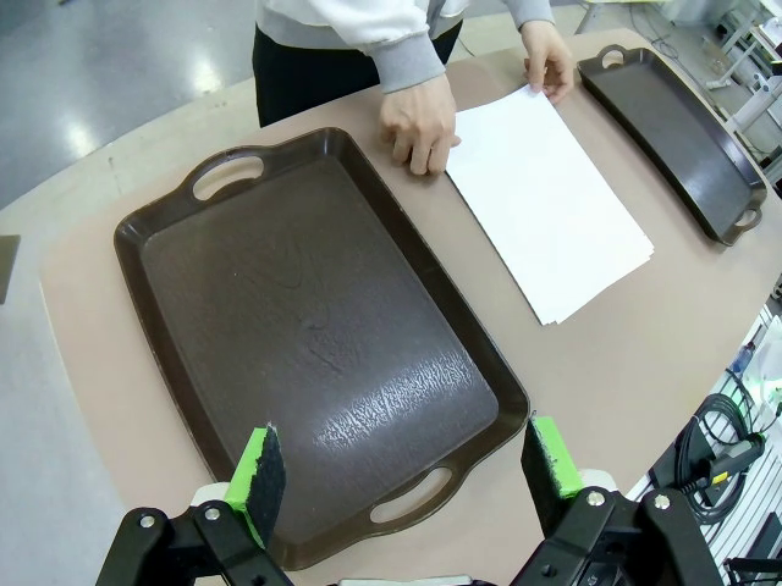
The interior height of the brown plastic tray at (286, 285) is 2.0 cm.
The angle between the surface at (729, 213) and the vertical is 89°.
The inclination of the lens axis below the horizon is 68°.
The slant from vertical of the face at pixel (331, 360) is 89°.
